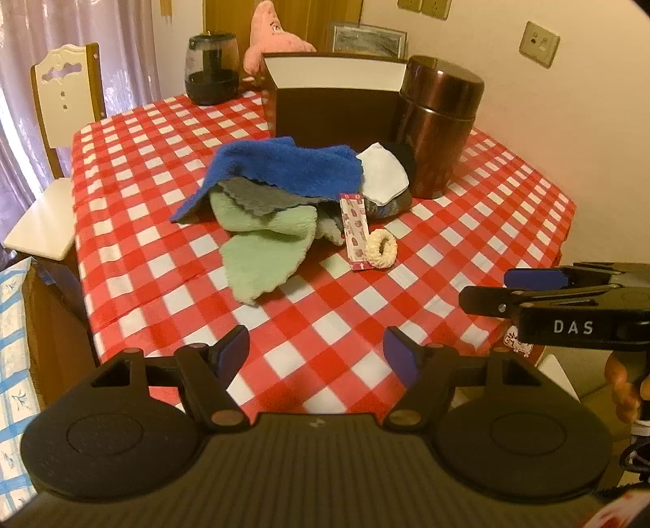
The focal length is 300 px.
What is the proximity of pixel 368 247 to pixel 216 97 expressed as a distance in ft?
1.65

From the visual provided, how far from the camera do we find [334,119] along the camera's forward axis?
43.4 centimetres

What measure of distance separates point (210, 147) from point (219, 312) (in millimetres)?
322

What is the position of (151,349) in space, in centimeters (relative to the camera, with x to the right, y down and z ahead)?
(-15.5, 8.7, 24.6)

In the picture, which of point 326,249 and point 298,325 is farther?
point 326,249

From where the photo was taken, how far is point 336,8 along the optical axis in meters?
0.69

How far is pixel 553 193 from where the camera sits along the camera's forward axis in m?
0.51

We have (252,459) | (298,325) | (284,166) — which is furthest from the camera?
(284,166)

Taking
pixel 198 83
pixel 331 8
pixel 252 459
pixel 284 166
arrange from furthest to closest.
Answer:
pixel 331 8 → pixel 198 83 → pixel 284 166 → pixel 252 459

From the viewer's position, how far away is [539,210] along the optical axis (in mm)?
461

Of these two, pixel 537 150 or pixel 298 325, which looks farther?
pixel 537 150

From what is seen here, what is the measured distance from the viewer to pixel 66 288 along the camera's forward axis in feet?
2.96

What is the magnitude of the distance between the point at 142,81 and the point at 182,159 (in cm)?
119.9

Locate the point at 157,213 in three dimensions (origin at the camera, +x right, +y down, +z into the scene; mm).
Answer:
(-211, -58, 361)

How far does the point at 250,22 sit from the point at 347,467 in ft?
2.78

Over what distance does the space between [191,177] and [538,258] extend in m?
0.55

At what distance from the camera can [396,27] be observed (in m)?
0.68

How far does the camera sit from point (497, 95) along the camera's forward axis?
56.8 centimetres

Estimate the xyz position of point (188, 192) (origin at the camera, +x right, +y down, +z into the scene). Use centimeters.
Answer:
(-18.0, -9.2, 39.5)

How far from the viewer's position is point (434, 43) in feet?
2.06

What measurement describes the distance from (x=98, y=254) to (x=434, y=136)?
0.45 metres

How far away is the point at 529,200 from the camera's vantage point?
478 mm

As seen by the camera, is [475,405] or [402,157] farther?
[402,157]
